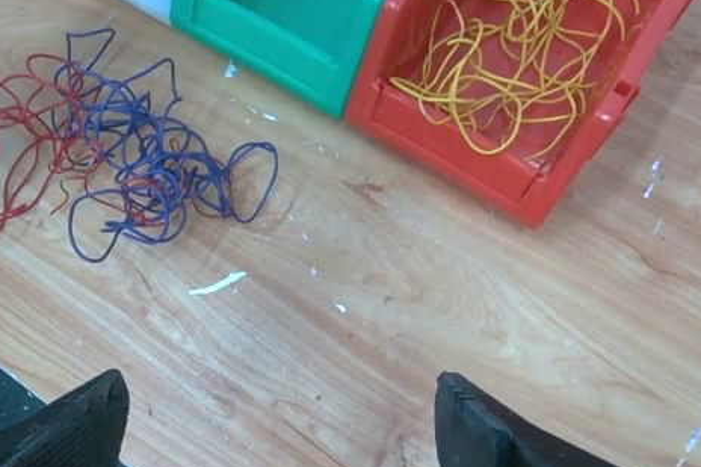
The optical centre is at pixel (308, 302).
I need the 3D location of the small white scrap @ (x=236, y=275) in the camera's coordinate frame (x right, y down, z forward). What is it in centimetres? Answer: -4.1, -1.6, 37.0
